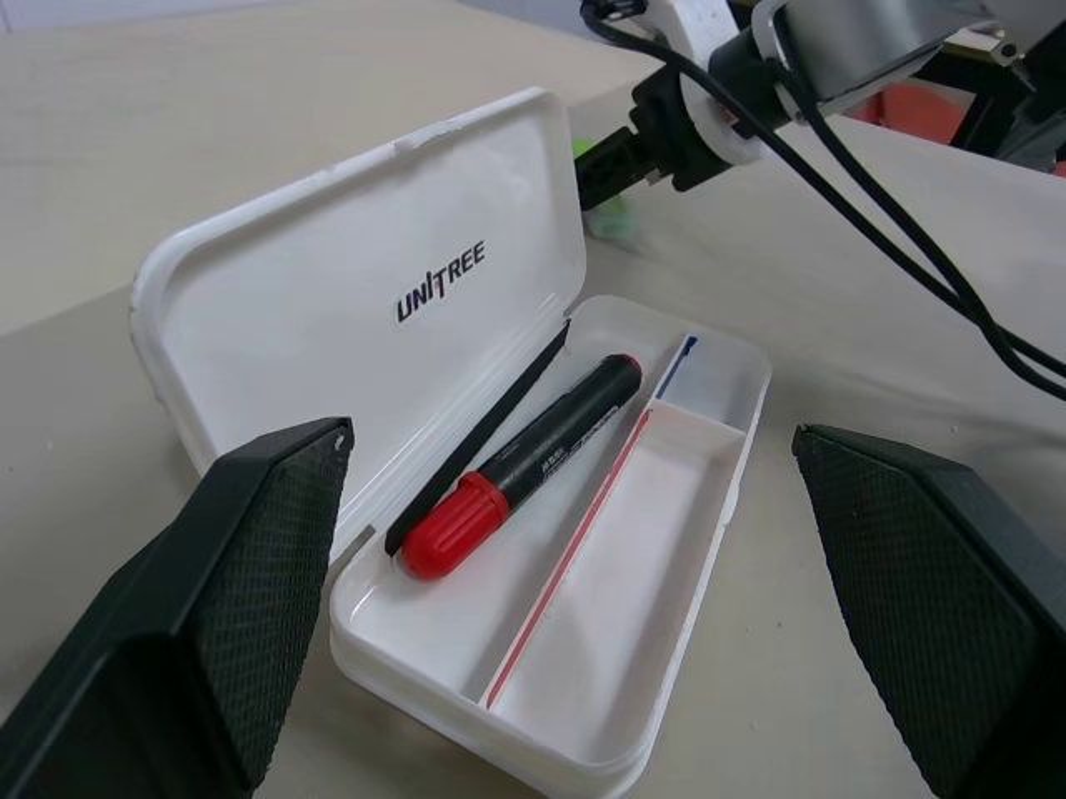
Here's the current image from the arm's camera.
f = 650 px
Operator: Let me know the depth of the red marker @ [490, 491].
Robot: I'd say 16.3 cm.
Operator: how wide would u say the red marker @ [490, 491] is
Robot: 1.4 cm, roughly.
